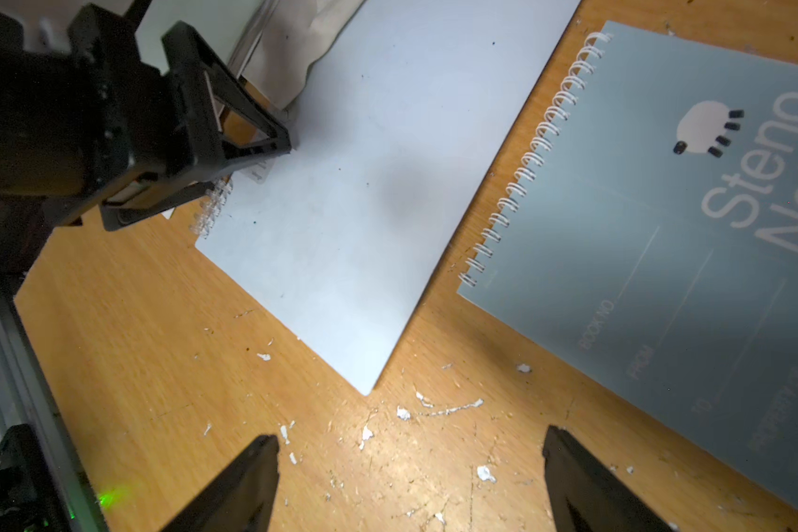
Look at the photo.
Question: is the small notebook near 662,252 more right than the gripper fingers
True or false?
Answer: true

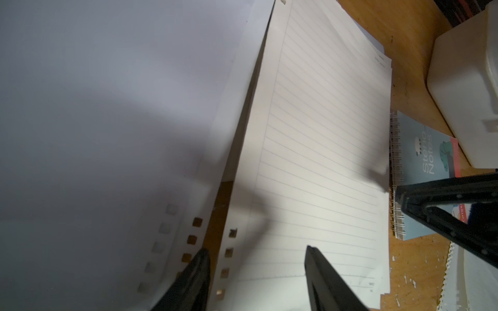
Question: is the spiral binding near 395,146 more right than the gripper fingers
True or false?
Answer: true

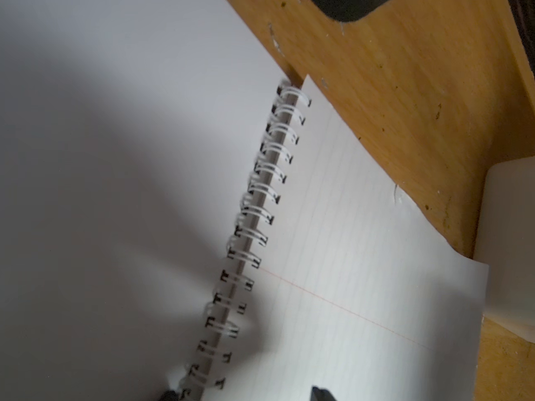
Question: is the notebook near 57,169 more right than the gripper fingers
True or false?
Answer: false

